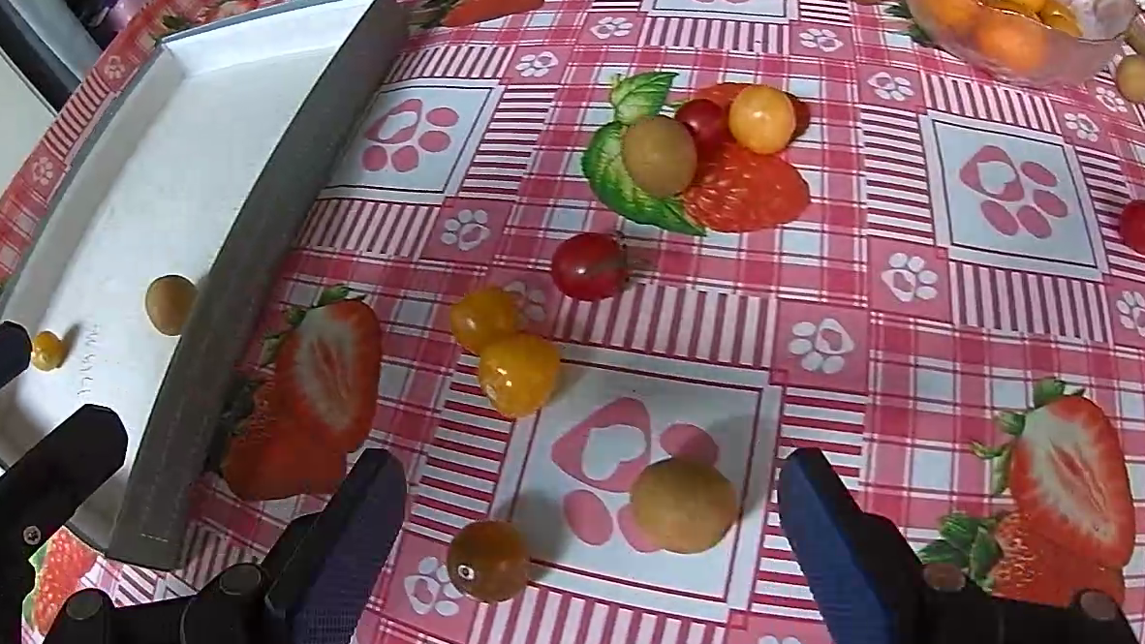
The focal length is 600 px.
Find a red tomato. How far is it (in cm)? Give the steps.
Position in the image: (589, 265)
Endpoints: (550, 273), (628, 261)
Apparent size = sqrt((628 - 550)^2 + (273 - 261)^2) = 79 px
Real size ≈ 2.4 cm
Distance = focal length * real size / apparent size = 600 * 2.4 / 79 = 18.2 cm
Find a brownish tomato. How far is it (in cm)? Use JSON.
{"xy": [489, 560], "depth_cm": 14.0}
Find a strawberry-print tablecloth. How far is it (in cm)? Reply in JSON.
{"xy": [993, 417], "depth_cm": 14.7}
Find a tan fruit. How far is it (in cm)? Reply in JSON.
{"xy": [684, 505], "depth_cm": 13.5}
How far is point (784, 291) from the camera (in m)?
0.180
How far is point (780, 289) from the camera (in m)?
0.180
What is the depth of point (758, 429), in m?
0.161
